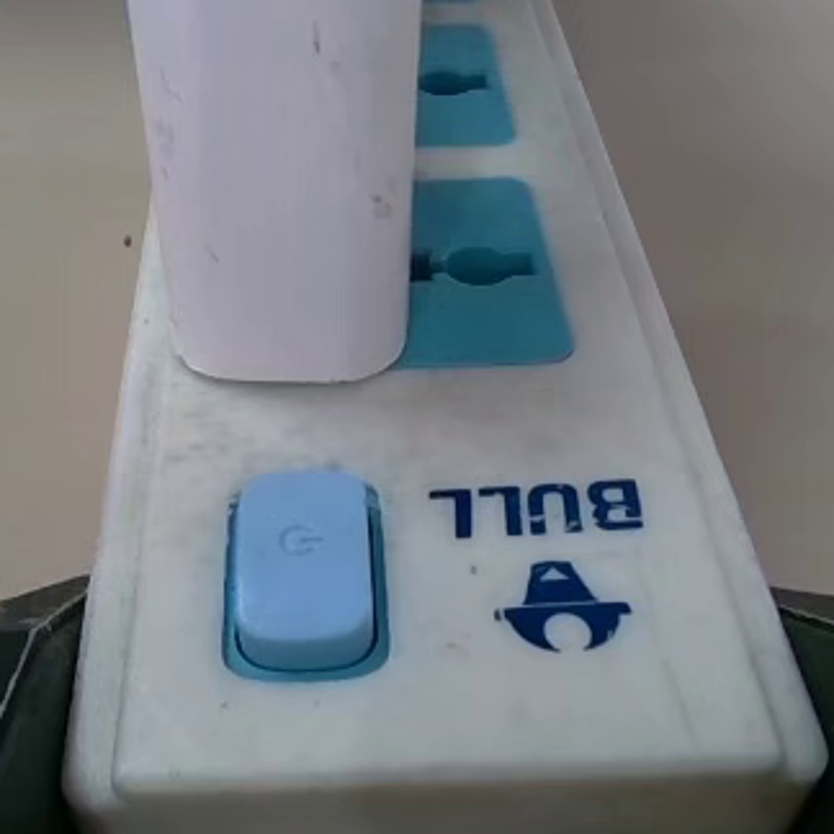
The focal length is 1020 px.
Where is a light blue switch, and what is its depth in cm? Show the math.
Position in the image: (299, 575)
Endpoints: (227, 574), (382, 574)
Span in pixels = 382 - 227 = 155 px
Actual span: about 1.2 cm
Distance from the camera = focal length * actual span / span in pixels = 1020 * 1.2 / 155 = 7.9 cm
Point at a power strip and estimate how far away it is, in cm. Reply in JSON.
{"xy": [608, 647], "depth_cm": 7.6}
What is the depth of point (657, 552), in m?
0.081
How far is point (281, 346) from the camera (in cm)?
9.0
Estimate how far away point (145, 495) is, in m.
0.086
